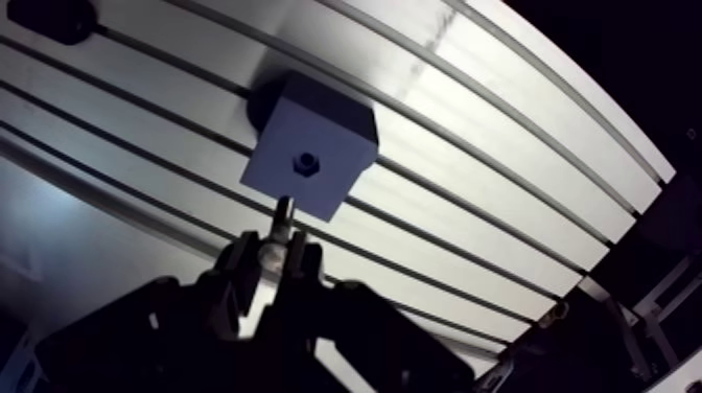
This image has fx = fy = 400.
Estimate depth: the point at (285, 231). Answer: Approximately 17.9cm.
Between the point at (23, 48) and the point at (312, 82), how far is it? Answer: I'd say 30.6cm.
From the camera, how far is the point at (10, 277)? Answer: 43.7cm, roughly.
